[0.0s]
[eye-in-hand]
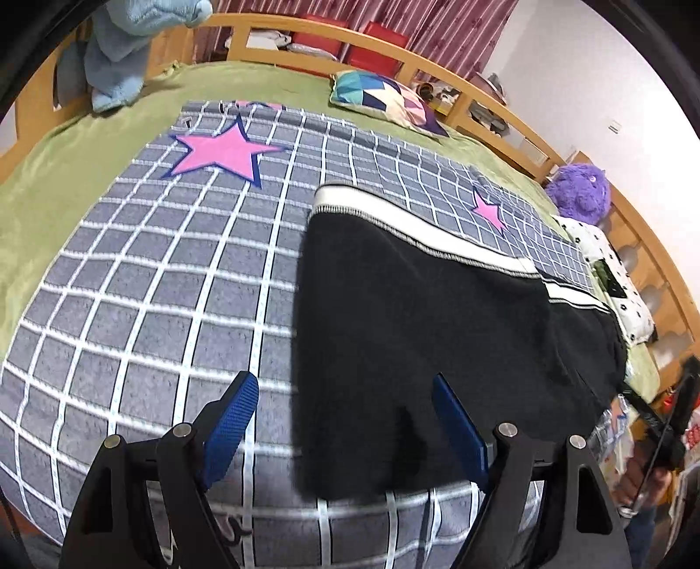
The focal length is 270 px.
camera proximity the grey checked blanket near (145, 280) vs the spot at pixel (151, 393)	the spot at pixel (151, 393)
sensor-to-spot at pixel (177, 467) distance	5.2 cm
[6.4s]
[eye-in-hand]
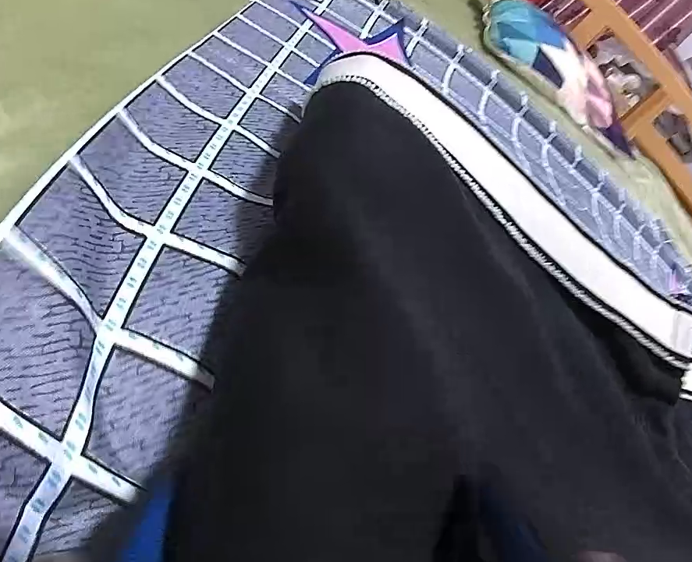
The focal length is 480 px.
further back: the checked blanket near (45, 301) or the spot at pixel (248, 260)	the spot at pixel (248, 260)
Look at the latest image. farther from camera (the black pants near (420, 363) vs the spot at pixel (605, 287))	the spot at pixel (605, 287)
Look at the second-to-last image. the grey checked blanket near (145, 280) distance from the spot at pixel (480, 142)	135.1 cm
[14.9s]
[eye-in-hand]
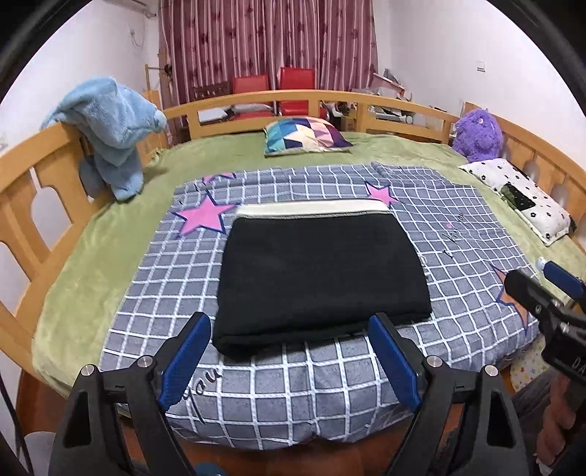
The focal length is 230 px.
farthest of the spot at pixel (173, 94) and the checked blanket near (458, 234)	the spot at pixel (173, 94)
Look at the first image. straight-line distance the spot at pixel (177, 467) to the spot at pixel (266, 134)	43.1 cm
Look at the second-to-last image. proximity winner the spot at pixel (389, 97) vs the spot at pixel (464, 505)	the spot at pixel (464, 505)
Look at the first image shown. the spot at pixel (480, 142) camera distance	98.1 cm
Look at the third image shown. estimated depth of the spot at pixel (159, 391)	6.0 cm
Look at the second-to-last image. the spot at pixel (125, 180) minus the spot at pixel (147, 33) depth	-6.5 cm
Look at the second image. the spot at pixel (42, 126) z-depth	14.2 cm
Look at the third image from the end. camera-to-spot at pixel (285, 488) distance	12.1 cm
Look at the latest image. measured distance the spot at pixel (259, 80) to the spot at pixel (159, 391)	249.9 cm
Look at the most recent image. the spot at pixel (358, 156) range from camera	84.8 cm
